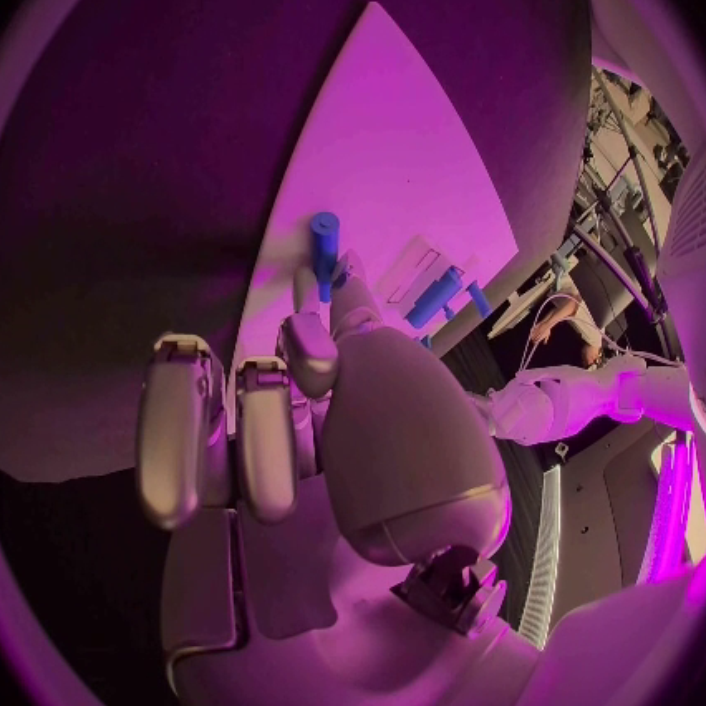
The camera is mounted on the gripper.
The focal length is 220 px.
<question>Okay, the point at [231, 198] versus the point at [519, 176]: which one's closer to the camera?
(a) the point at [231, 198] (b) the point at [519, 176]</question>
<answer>a</answer>
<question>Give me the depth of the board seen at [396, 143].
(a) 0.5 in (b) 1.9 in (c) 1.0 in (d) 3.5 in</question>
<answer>d</answer>
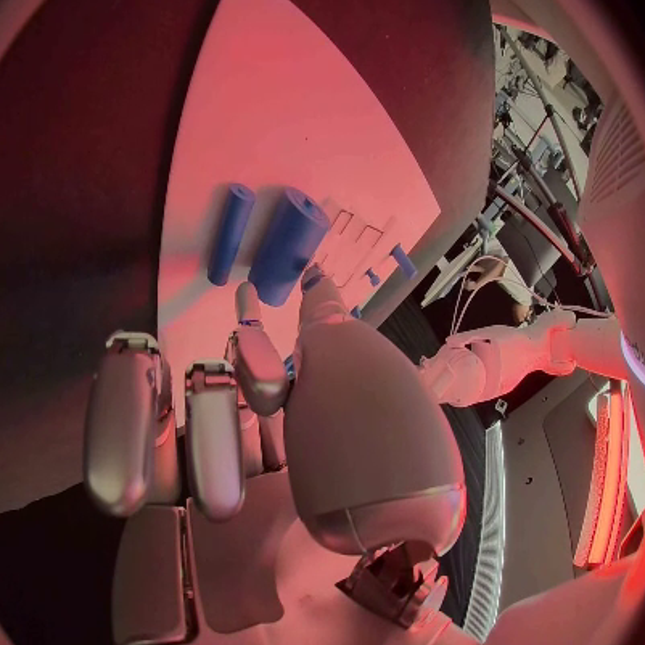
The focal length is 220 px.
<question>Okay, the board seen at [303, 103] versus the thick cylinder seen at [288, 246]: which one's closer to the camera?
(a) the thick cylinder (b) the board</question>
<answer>b</answer>
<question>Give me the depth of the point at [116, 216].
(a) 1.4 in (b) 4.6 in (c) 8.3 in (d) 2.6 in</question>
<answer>d</answer>
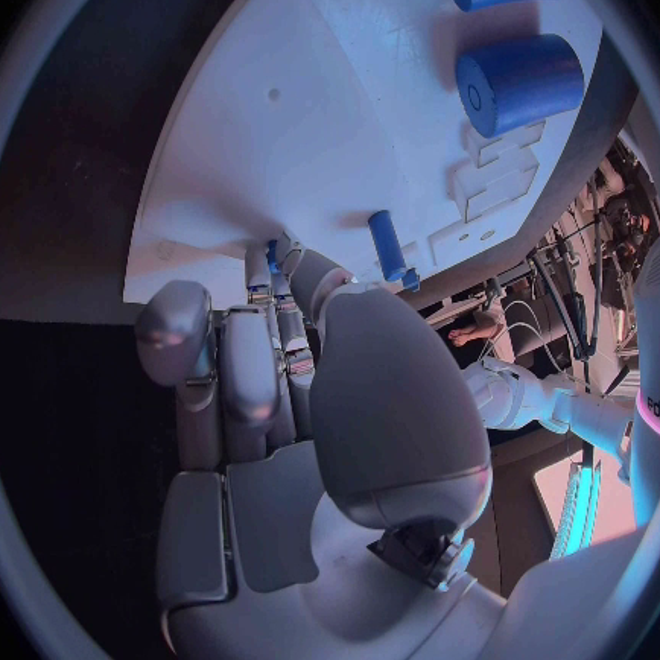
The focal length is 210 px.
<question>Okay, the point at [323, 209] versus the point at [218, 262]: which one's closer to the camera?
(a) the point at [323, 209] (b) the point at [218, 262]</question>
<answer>a</answer>
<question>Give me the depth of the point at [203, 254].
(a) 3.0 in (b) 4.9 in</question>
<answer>b</answer>
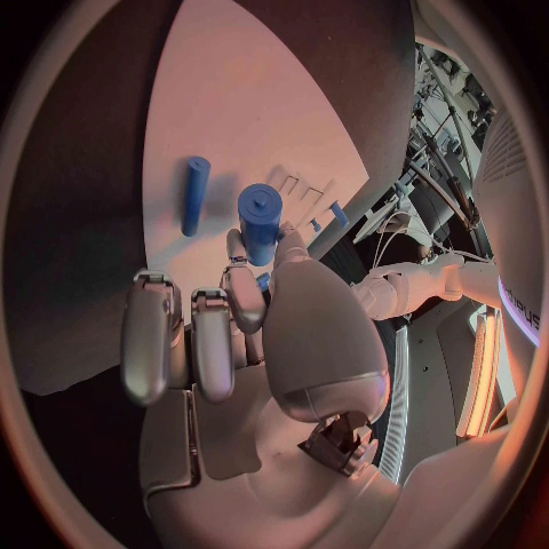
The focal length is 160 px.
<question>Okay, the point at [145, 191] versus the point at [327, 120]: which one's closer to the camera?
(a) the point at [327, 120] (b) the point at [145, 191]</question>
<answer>b</answer>
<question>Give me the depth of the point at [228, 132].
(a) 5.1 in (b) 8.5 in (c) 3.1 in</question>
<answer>c</answer>
